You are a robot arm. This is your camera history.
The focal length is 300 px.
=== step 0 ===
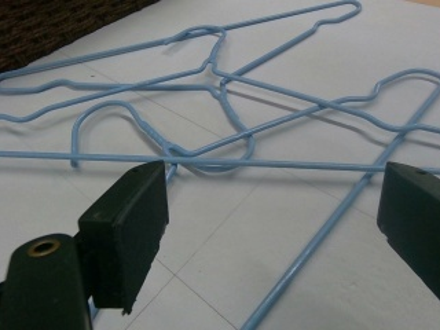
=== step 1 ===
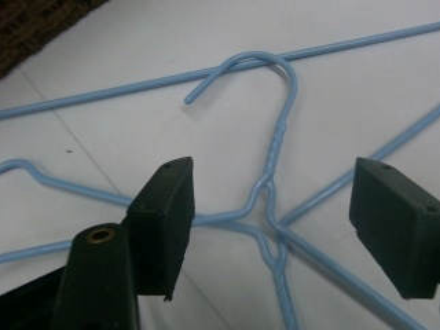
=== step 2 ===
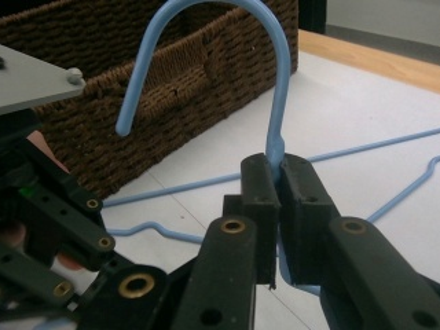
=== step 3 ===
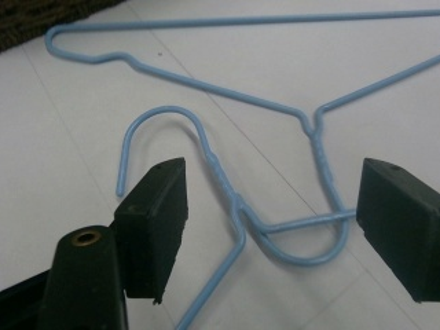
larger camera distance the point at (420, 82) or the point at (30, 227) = point at (420, 82)
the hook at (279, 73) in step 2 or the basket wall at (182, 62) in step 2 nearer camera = hook
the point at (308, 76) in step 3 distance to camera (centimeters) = 21.4
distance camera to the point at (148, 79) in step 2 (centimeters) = 27.1
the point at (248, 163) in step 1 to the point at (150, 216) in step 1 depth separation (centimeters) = 9.4
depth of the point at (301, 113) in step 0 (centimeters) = 22.3
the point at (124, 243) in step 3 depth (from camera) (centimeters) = 7.3
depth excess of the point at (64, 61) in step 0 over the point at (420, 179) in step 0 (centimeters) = 23.7
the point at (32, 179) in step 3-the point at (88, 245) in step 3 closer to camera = point at (88, 245) in step 3
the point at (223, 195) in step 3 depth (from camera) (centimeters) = 17.5
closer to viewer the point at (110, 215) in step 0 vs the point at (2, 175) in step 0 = point at (110, 215) in step 0
